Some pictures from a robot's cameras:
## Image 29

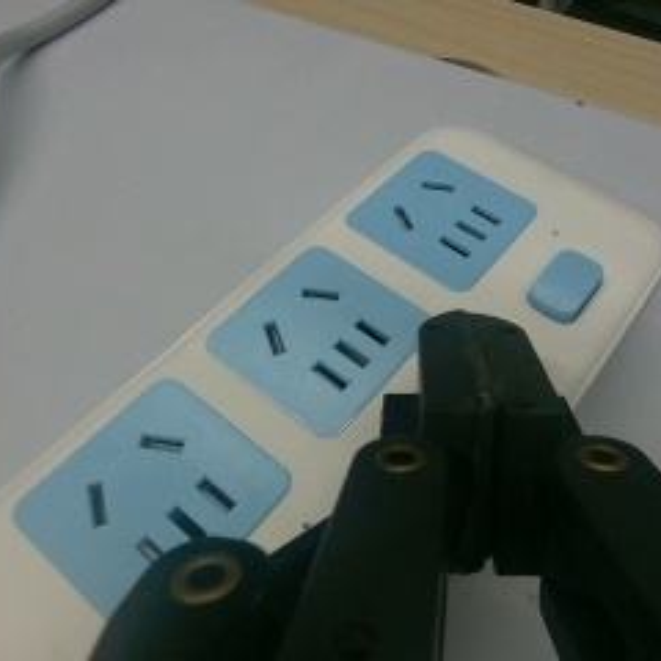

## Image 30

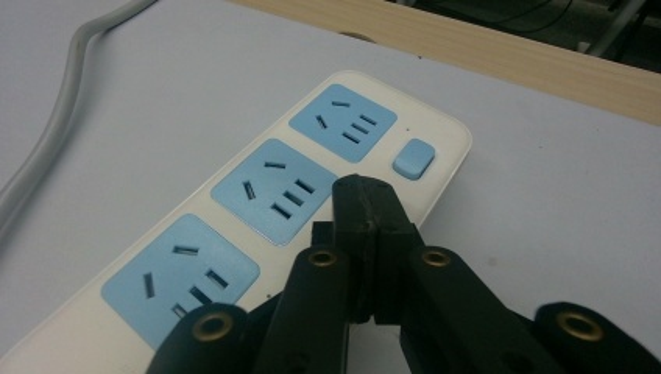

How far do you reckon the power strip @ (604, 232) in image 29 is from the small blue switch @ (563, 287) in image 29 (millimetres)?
22 millimetres
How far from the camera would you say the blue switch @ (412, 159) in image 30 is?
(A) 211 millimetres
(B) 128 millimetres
(B) 128 millimetres
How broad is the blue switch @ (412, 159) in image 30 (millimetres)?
12 millimetres
